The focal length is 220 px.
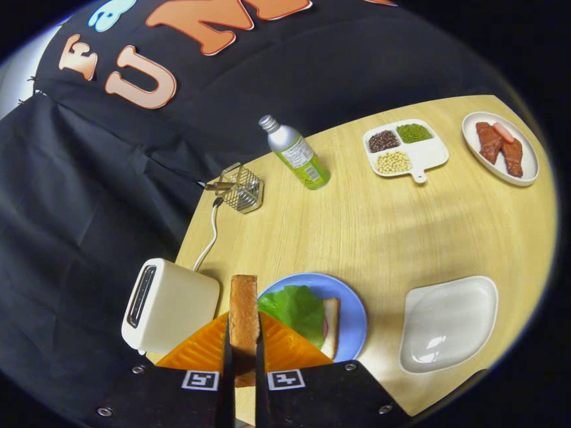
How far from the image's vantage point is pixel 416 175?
1.014 feet

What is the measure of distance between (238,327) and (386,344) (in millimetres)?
235

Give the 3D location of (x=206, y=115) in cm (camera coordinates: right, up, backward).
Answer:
(-26.9, 42.1, -67.8)

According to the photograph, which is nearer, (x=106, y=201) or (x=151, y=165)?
(x=106, y=201)

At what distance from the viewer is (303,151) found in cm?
38.3

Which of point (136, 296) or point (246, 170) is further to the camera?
point (246, 170)

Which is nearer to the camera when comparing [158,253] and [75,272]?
[75,272]

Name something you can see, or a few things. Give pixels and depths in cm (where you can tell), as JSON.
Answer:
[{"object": "white tray", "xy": [449, 324]}, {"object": "round blue plate", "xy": [353, 311], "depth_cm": 25.7}, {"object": "cream plastic toaster", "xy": [170, 303], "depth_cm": 31.4}, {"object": "upright brown bread slice", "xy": [244, 311], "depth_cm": 10.9}, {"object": "wooden counter", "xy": [376, 231], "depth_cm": 32.9}]

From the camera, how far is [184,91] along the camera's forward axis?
1.852ft

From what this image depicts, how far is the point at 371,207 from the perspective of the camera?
1.173ft

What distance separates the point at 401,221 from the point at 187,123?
2.685ft

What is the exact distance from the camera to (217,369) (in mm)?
66

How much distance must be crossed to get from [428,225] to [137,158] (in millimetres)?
1161

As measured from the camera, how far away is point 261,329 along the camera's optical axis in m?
0.109

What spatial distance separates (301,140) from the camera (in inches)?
14.76

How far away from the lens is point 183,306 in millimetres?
335

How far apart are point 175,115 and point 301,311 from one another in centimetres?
85.5

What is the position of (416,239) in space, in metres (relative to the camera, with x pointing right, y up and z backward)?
(0.200, -0.038, -0.279)
